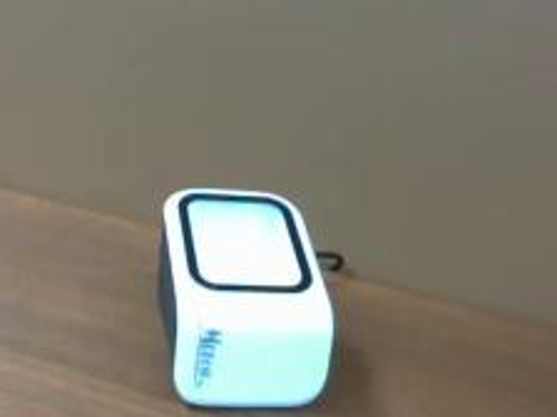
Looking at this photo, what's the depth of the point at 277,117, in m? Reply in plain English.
Relative to the camera, the point at 277,117 sits at a depth of 0.627 m.

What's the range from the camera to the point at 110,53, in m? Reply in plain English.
Looking through the camera, the point at 110,53 is about 0.645 m away.

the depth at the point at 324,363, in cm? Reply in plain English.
Seen from the camera, the point at 324,363 lies at a depth of 45.8 cm.

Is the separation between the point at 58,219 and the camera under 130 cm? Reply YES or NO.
YES.

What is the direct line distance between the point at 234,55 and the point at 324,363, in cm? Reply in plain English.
A string stretched from the point at 234,55 to the point at 324,363 would measure 26.7 cm.

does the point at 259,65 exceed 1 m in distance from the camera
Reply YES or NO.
NO.

